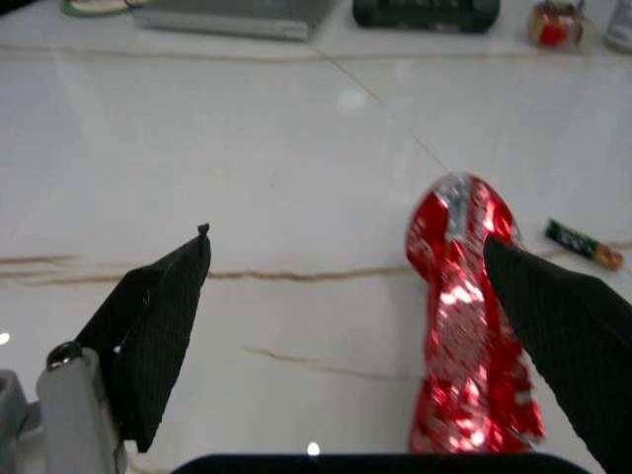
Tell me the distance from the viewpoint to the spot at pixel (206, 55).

Estimated at 43.1 cm.

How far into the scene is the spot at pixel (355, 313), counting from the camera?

Looks like 19.7 cm.

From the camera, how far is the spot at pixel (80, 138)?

Looks like 33.0 cm.

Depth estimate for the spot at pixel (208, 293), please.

21.1 cm.

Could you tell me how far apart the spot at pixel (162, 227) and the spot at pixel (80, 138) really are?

Straight line: 16.4 cm.

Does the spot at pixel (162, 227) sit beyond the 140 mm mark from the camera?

yes

